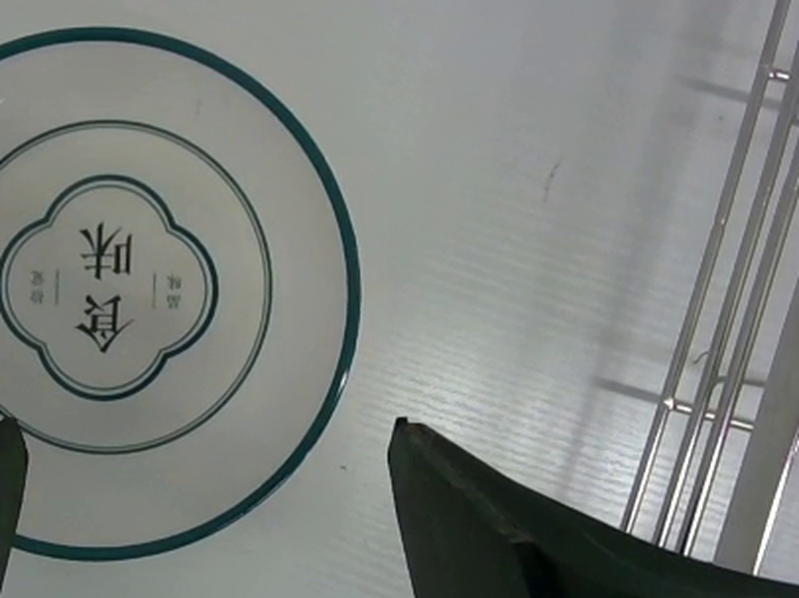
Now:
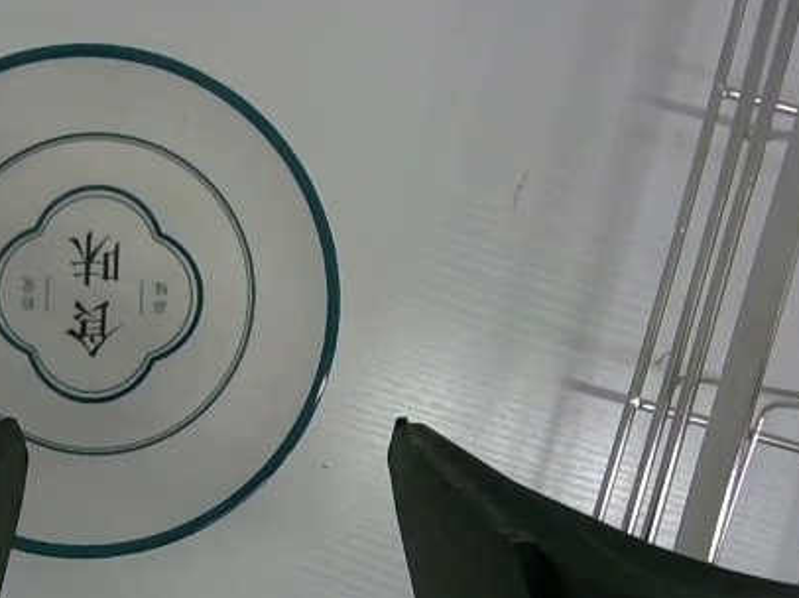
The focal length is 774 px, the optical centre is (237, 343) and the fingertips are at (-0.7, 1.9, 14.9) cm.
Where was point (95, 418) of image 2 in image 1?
[106, 415]
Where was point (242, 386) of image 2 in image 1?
[258, 384]
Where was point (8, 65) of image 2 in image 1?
[18, 50]
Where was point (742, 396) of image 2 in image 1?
[792, 400]
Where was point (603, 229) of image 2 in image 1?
[637, 219]
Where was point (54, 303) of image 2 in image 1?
[64, 297]
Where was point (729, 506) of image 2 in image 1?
[775, 514]
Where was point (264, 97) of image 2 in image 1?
[283, 82]
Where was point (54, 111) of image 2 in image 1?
[65, 97]
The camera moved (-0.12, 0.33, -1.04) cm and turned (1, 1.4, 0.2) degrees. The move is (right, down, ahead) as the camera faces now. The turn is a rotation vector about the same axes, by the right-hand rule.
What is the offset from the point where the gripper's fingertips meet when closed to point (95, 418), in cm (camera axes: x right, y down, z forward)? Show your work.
Same point in image 1: (106, 415)
Lens distortion: small, but the point shifts too little to triangulate reliably
Estimated depth ≈ 28.4 cm
Right of the camera = (x − centre x) × depth ÷ focal length = (95 − 237) × 28.4 ÷ 774 = -5.2 cm
Down from the camera = (y − centre y) × depth ÷ focal length = (418 − 343) × 28.4 ÷ 774 = 2.8 cm
From the fingertips = (right, down, depth) − fingertips = (-5.2, 2.8, 28.4) − (-0.7, 1.9, 14.9) = (-4.5, 0.9, 13.5) cm
Between the fingers? no
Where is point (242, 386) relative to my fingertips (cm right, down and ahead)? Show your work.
Same point in image 1: (258, 384)
Lens distortion: small, but the point shifts too little to triangulate reliably
Estimated depth ≈ 28.3 cm
Right of the camera = (x − centre x) × depth ÷ focal length = (242 − 237) × 28.3 ÷ 774 = 0.2 cm
Down from the camera = (y − centre y) × depth ÷ focal length = (386 − 343) × 28.3 ÷ 774 = 1.6 cm
From the fingertips = (right, down, depth) − fingertips = (0.2, 1.6, 28.3) − (-0.7, 1.9, 14.9) = (0.9, -0.3, 13.4) cm
Between the fingers? no
